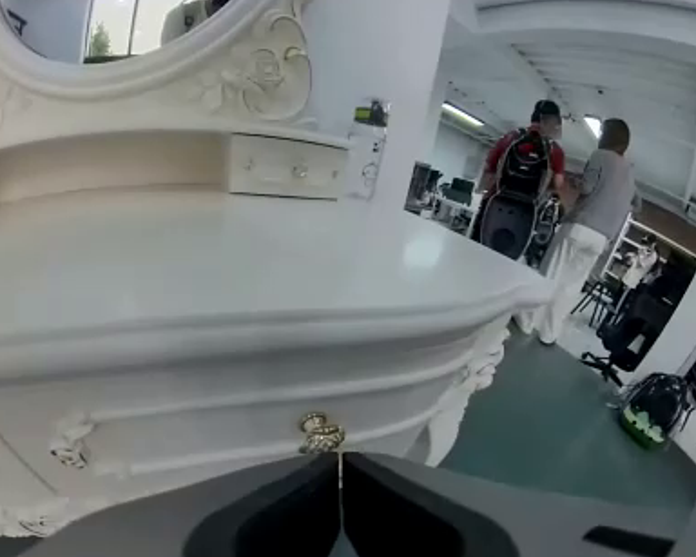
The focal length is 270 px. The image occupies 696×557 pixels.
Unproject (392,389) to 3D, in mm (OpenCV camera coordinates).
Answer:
(32, 77, 179)

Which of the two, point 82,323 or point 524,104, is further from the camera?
point 524,104

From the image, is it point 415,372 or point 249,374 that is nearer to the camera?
point 249,374

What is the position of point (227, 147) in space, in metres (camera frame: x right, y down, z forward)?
(-0.153, -0.174, 0.329)

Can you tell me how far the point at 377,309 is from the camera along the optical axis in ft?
0.452

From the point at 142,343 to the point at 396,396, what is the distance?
0.537 feet

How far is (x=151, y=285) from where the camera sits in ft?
0.388

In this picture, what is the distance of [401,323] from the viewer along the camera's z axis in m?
0.141

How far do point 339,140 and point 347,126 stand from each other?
161mm

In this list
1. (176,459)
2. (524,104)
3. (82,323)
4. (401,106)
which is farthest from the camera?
(524,104)

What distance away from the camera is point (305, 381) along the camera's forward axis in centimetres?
14.2

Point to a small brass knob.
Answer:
(321,436)

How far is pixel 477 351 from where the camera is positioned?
0.291 m

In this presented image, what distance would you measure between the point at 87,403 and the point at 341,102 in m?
0.568

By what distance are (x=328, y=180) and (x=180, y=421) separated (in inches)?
14.44

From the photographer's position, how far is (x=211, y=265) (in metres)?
0.150

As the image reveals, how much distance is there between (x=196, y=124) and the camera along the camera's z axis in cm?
29.1

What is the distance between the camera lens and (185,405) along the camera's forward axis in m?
0.118
